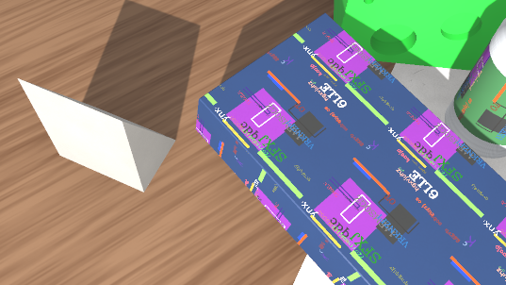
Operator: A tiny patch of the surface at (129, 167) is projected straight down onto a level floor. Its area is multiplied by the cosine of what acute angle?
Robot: 90°
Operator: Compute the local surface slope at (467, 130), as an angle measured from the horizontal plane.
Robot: 89°
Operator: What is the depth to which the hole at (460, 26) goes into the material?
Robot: 5 mm
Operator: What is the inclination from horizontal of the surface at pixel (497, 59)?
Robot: 89°
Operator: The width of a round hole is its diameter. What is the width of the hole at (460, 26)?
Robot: 23 mm
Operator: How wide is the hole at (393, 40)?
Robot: 28 mm
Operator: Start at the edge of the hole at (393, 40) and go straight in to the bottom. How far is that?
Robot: 11 mm
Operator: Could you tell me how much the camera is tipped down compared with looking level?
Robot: 59°
